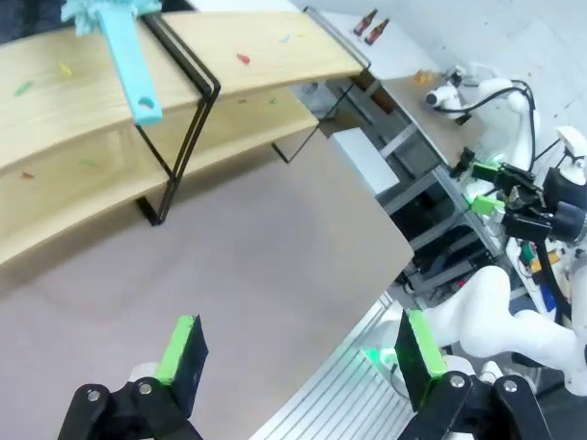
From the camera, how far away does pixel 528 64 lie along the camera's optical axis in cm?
259.9

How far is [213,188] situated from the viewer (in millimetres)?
775

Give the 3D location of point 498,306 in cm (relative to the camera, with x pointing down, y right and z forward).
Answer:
(20.5, 49.1, 71.9)

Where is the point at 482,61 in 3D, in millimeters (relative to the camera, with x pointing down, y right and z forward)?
(-1596, 1877, 2887)

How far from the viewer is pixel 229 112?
682 mm

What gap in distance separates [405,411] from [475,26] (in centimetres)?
342.3

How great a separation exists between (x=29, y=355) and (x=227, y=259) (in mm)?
435

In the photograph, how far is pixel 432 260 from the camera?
7.317ft

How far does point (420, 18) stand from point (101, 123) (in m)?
3.684

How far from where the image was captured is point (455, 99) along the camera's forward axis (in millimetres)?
1810

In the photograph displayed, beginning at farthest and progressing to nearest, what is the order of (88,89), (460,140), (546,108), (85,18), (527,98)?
(546,108), (460,140), (527,98), (88,89), (85,18)

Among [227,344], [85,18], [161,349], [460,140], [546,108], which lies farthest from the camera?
[546,108]

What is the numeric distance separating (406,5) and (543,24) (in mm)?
1432

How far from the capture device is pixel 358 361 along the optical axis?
0.912 meters

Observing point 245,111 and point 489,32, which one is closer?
point 245,111

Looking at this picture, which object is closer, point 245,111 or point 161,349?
point 161,349

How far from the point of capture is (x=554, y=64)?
7.923 feet

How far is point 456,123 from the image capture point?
7.168 ft

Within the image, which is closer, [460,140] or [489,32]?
[460,140]

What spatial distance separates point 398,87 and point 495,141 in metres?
1.595

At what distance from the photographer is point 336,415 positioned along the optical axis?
0.801m

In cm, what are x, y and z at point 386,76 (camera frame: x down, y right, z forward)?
(-86.6, 55.5, 193.9)
